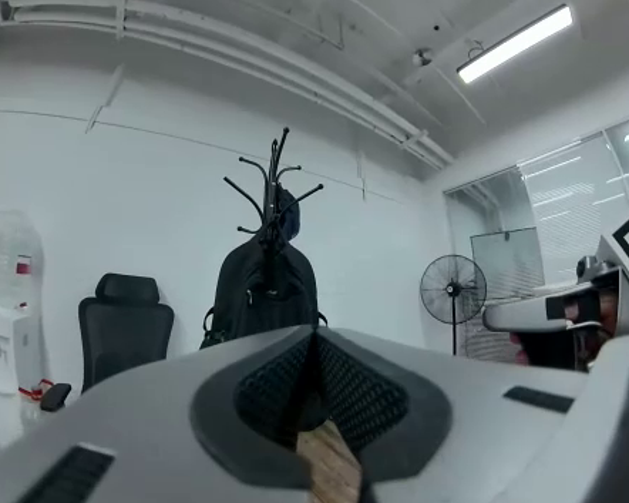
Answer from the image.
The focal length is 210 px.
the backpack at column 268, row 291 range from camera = 0.6 meters
